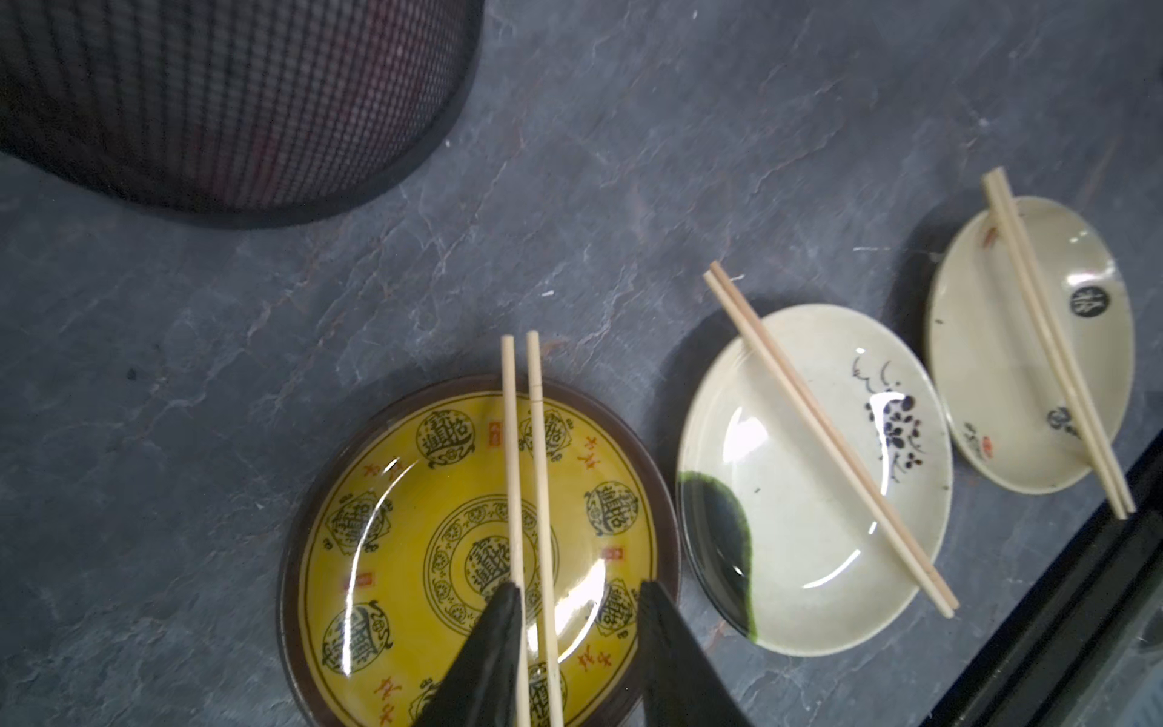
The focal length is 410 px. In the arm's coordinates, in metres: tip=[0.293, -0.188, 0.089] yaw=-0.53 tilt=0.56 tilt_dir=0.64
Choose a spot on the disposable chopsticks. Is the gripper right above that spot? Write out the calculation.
Disposable chopsticks: at (540, 440)
Where the gripper would land: (536, 509)
Error right in the picture ≈ 0.000 m
Error up in the picture ≈ 0.027 m
Picture right, in the arm's axes = (cos(yaw), sin(yaw)) = (cos(-0.53), sin(-0.53)) = (0.863, -0.506)
Picture up, in the arm's axes = (-sin(yaw), cos(yaw)) = (0.506, 0.863)
Move = error right × picture right + error up × picture up = 0.000 × (0.863, -0.506) + 0.027 × (0.506, 0.863) = (0.014, 0.023) m
Target = tip + move = (0.293, -0.188) + (0.014, 0.023) = (0.307, -0.165) m
Distance to move = √(0.014² + 0.023²) = 0.027 m
Lined up (within 0.02 m)? 0.027 ≥ 0.02, so no
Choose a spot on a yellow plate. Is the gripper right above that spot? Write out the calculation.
Yellow plate: at (390, 503)
Where the gripper would land: (536, 509)
Error right in the picture ≈ -0.055 m
Error up in the picture ≈ 0.003 m
Picture right, in the arm's axes = (cos(yaw), sin(yaw)) = (cos(-0.53), sin(-0.53)) = (0.863, -0.506)
Picture up, in the arm's axes = (-sin(yaw), cos(yaw)) = (0.506, 0.863)
Move = error right × picture right + error up × picture up = -0.055 × (0.863, -0.506) + 0.003 × (0.506, 0.863) = (-0.046, 0.030) m
Target = tip + move = (0.293, -0.188) + (-0.046, 0.030) = (0.247, -0.158) m
Distance to move = √((-0.046)² + 0.030²) = 0.055 m
Lined up (within 0.02 m)? 0.055 ≥ 0.02, so no
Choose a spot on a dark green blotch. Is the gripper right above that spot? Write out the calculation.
Dark green blotch: at (720, 542)
Where the gripper would land: (536, 509)
Error right in the picture ≈ 0.086 m
Error up in the picture ≈ -0.020 m
Picture right, in the arm's axes = (cos(yaw), sin(yaw)) = (cos(-0.53), sin(-0.53)) = (0.863, -0.506)
Picture up, in the arm's axes = (-sin(yaw), cos(yaw)) = (0.506, 0.863)
Move = error right × picture right + error up × picture up = 0.086 × (0.863, -0.506) + (-0.020) × (0.506, 0.863) = (0.064, -0.061) m
Target = tip + move = (0.293, -0.188) + (0.064, -0.061) = (0.357, -0.249) m
Distance to move = √(0.064² + (-0.061)²) = 0.088 m
Lined up (within 0.02 m)? 0.088 ≥ 0.02, so no
